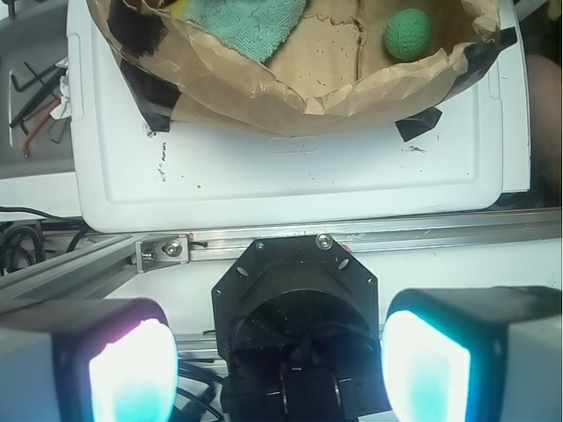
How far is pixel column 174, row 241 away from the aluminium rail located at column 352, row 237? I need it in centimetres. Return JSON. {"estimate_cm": 16.9}
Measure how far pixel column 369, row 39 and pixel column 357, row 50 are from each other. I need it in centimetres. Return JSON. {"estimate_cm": 1.5}
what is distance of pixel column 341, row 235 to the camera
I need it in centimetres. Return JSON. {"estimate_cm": 27.6}
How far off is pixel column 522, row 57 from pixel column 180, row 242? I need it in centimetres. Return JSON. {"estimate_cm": 39.3}
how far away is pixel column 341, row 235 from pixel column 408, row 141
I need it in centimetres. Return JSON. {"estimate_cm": 10.9}
